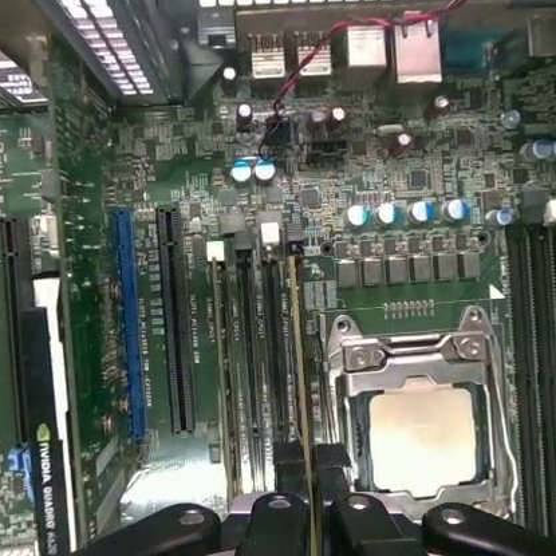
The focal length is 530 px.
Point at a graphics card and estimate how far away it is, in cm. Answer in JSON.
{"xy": [51, 444], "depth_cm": 14.6}
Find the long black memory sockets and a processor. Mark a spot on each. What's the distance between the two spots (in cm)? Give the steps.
Long black memory sockets: at (252, 336), depth ≈ 21.8 cm
Processor: at (425, 436), depth ≈ 21.6 cm
Offset across the image ≈ 8.1 cm
Depth offset = 21.8 - 21.6 = 0.2 cm
Straight-line distance = √(offset across the image² + depth offset²) = √(8.1² + 0.2²) = 8.1 cm
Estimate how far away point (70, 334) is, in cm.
14.5
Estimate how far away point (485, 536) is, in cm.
9.8
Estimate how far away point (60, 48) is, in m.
0.152
